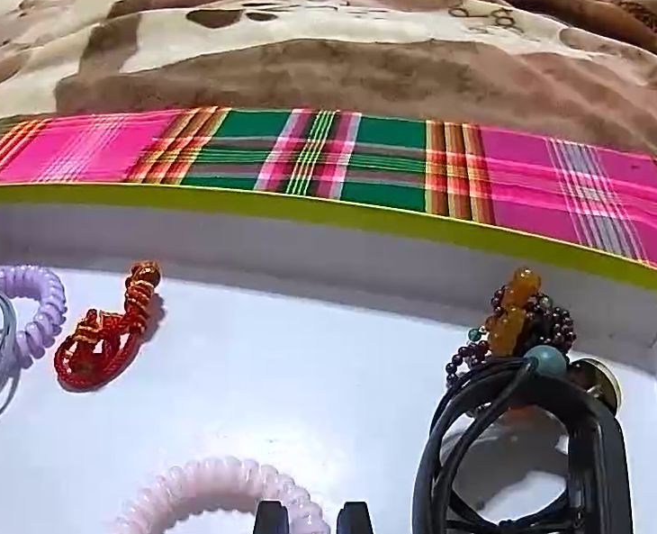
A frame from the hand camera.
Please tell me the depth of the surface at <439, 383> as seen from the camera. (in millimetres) 164 millimetres
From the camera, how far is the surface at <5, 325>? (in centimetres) 16.8 centimetres
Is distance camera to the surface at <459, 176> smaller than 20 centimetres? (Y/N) N
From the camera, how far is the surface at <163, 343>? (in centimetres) 17.6 centimetres
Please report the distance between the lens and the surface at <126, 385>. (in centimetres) 16.2 centimetres
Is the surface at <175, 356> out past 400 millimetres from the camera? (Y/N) N
